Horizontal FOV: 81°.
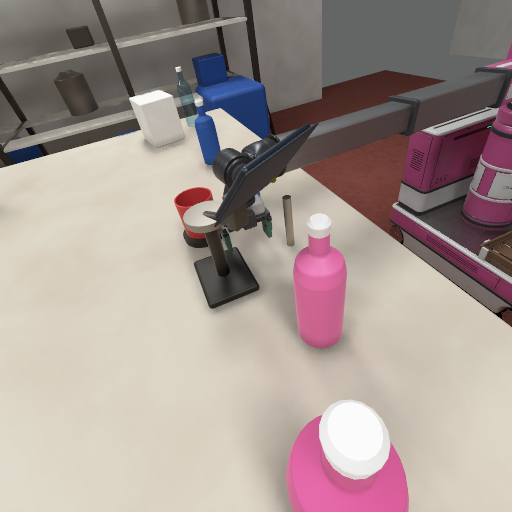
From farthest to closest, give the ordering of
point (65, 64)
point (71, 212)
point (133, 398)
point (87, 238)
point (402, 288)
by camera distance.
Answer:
1. point (65, 64)
2. point (71, 212)
3. point (87, 238)
4. point (402, 288)
5. point (133, 398)

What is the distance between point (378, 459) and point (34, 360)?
0.70m

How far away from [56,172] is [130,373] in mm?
1277

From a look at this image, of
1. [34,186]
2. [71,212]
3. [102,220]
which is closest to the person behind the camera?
[102,220]

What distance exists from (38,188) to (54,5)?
268.4cm

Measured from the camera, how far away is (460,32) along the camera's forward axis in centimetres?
478.1

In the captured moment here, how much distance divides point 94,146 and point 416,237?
1838mm

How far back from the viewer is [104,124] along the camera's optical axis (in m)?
2.20

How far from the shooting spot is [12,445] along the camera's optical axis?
1.617 ft

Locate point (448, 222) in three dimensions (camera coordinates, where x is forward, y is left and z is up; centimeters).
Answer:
(153.2, -99.5, 17.3)

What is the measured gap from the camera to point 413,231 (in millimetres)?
1632

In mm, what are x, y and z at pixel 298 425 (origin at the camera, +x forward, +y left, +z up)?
(451, -65, -258)

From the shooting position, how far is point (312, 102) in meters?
4.19

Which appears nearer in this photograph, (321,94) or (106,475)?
(106,475)

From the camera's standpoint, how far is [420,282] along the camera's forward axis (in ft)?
2.02

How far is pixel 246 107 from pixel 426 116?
1.75m

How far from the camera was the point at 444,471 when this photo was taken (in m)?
0.39

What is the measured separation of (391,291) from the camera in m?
0.61

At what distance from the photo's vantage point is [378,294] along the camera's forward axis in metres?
0.61

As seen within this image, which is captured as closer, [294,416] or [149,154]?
[294,416]

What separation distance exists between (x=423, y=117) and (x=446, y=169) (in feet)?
2.72

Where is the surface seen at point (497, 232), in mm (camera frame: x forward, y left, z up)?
(1426, -1162, 113)
